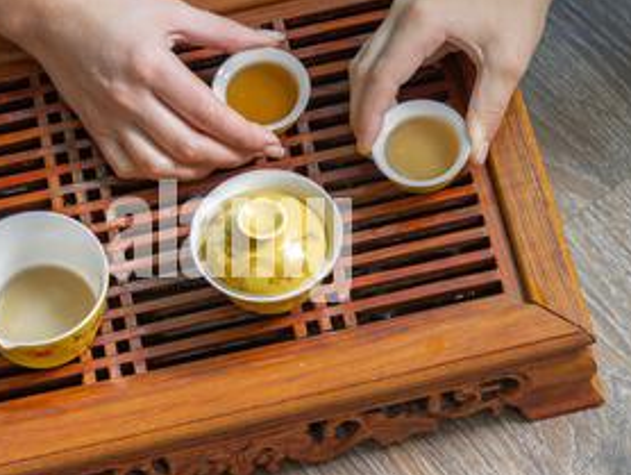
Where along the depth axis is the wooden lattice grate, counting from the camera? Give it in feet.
4.1 ft
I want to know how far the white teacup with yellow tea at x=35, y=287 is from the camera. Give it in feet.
4.1 ft
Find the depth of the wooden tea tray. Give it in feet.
4.1 ft
